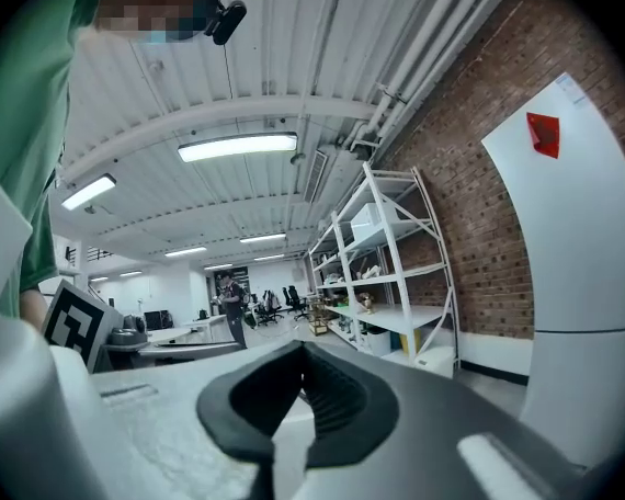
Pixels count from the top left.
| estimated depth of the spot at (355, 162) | 209.9 cm |
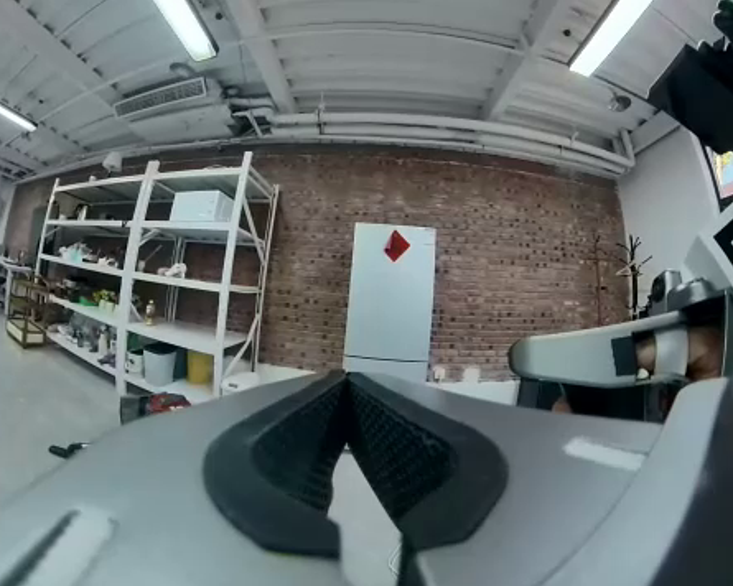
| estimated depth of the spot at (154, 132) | 174.8 cm |
